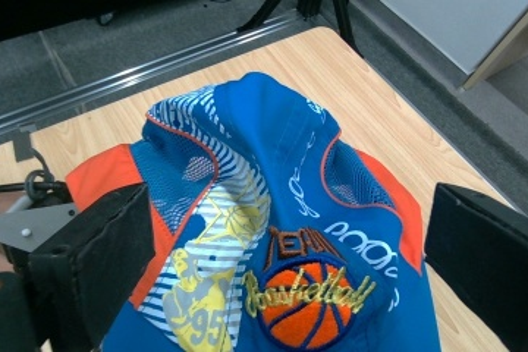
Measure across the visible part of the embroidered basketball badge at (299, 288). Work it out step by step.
Real span ≈ 3.5 cm
Edges: (263, 329), (335, 250)
Span in pixels = √((335 − 263)² + (329 − 250)²) = 107 px
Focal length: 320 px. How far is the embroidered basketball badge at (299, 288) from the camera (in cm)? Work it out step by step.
Depth = focal length × real span / span in pixels = 320 × 3.5 / 107 = 10.5 cm
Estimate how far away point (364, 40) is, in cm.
153.5
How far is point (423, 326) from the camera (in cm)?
13.7
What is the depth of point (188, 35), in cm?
144.0
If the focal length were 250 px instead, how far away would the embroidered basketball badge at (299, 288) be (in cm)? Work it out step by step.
Depth = focal length × real span / span in pixels = 250 × 3.5 / 107 = 8.2 cm
